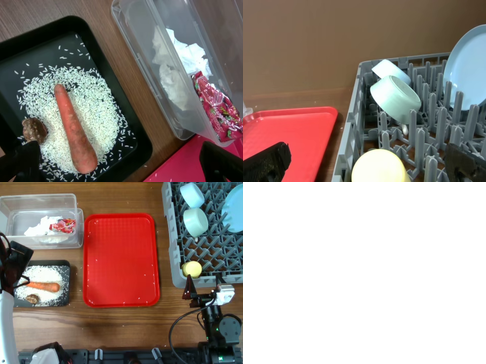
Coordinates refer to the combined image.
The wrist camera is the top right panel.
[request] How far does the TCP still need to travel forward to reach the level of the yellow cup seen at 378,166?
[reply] 0.057 m
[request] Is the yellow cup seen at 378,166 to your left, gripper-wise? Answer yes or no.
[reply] No
